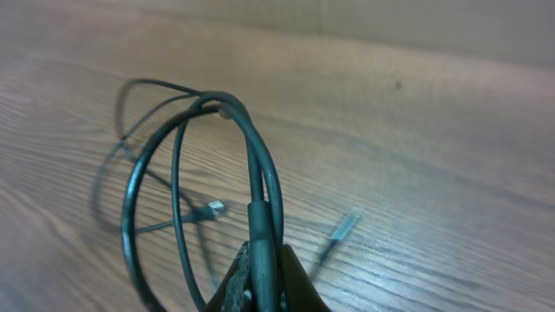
1. If I'm looking through this camera, how far away is the spot at [35, 206] (cm)? Round it.
Approximately 34 cm
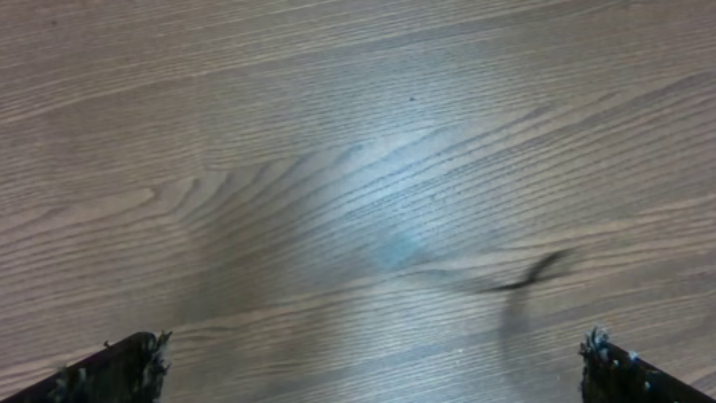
2. If I'm looking through this camera, how far away is the spot at [651, 6] (cm)? Round it.
Approximately 42 cm
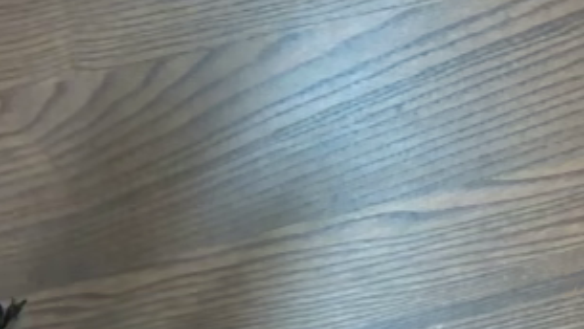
3. If I'm looking through this camera, how far away is the spot at [316, 98] (cm)? Round it.
Approximately 39 cm
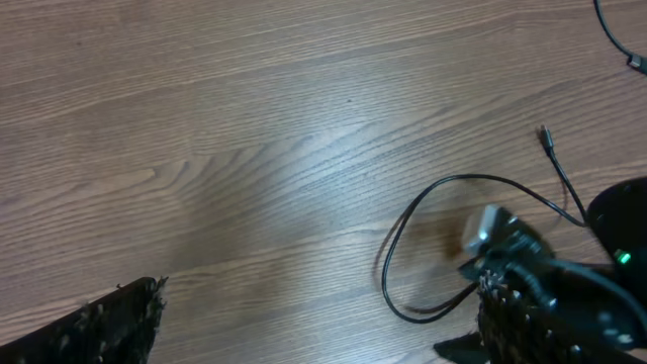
4. If I'm looking through this camera, how far away is the spot at [374, 214] (cm)? Round it.
Approximately 40 cm
